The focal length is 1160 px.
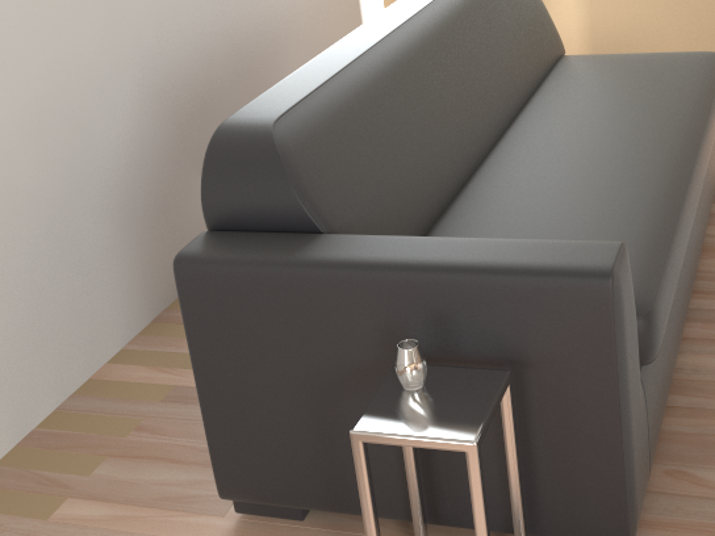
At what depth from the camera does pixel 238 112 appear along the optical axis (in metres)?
2.60

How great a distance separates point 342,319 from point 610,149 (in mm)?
1175

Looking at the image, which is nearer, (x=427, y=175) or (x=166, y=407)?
(x=427, y=175)

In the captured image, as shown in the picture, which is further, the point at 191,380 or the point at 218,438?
the point at 191,380

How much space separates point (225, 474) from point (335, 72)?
3.22 ft

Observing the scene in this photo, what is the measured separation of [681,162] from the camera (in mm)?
2985

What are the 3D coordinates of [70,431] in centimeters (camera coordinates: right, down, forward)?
(-75, 42, 311)

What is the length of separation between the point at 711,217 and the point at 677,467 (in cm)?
141

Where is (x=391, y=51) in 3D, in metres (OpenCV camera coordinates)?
(0.09, -0.57, 3.03)

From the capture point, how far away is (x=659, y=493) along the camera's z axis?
99.6 inches

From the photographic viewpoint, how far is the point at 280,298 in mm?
2320

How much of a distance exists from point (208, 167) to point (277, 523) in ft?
2.63

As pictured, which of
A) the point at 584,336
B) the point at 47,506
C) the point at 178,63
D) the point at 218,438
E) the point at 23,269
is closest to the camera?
the point at 584,336

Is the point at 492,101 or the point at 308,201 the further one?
the point at 492,101

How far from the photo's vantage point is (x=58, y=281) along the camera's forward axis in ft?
10.5

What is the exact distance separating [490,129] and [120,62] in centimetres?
112

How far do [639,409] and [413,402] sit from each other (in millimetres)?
486

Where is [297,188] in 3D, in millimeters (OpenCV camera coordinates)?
(-124, -166, 2401)

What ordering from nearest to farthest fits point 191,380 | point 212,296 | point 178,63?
point 212,296 → point 191,380 → point 178,63

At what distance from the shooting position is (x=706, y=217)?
3.47m

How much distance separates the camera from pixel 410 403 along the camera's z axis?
2091 mm

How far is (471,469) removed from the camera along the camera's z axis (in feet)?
6.50

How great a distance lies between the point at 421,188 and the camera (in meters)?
2.78
